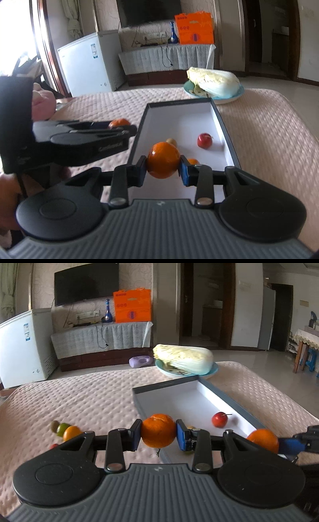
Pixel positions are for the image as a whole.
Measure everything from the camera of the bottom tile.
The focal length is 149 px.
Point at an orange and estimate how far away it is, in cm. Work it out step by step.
Position in the image: (158, 430)
Edge pixels: (158, 413), (158, 449)
Size in the image = 449 − 413 = 36 px
Actual size ≈ 3.5 cm
Depth = focal length × actual size ÷ size in the image = 149 × 3.5 ÷ 36 = 14.5 cm
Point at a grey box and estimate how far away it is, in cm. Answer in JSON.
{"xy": [229, 398], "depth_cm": 28.2}
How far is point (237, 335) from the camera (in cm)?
234.8
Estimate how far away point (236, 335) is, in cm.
234.3
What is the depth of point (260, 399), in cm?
34.4
